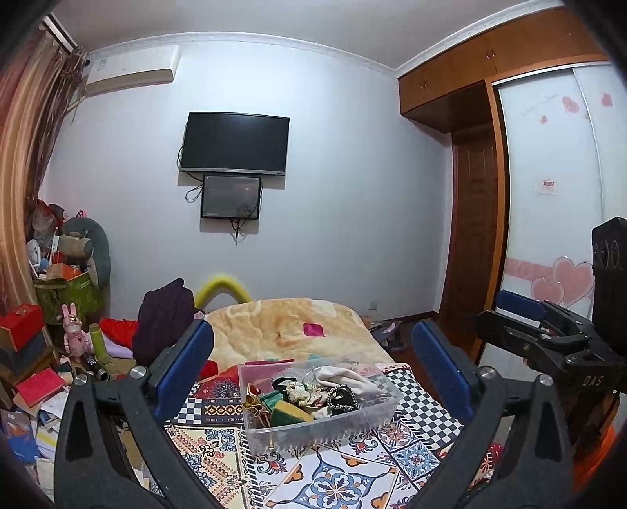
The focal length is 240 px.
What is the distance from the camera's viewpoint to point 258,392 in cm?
34.2

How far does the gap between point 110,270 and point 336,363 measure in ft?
5.513

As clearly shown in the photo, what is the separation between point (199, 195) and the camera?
4.853 ft

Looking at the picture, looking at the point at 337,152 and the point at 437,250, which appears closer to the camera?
the point at 337,152

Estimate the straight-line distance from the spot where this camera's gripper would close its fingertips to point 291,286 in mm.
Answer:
1694

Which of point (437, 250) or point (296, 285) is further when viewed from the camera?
point (437, 250)

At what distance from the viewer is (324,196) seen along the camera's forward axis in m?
1.782

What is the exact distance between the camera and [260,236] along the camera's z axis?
166.8cm

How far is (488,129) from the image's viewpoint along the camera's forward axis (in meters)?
1.583

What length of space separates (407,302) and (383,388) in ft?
6.744

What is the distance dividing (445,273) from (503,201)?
4.480 ft

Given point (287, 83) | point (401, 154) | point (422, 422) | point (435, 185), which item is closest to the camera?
point (422, 422)

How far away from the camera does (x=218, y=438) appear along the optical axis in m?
0.283

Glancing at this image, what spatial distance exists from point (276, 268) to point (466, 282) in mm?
1777

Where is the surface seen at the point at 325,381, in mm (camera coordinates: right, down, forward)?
(19, 229, 386)

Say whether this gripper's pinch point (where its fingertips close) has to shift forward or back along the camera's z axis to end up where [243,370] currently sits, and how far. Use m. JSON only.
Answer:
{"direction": "forward", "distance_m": 0.260}

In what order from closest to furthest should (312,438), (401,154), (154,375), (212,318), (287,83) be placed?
(154,375) < (312,438) < (212,318) < (287,83) < (401,154)

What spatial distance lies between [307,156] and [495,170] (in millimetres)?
1666

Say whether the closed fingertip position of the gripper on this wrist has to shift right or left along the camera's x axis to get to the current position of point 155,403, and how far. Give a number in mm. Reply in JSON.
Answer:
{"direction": "left", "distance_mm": 56}

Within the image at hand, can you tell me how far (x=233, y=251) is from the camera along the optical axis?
1621mm

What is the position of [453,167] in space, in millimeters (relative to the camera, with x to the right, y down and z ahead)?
(1457, -890, 2106)

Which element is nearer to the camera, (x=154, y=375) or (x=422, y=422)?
(x=154, y=375)

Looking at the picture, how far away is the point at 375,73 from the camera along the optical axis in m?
1.767

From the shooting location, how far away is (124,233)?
1313mm

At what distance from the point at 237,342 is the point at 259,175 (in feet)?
3.707

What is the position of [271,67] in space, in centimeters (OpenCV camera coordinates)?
(-33.6, -146.3, 147.2)

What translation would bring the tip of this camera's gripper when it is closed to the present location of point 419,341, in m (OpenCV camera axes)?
(0.052, 0.009, -0.025)
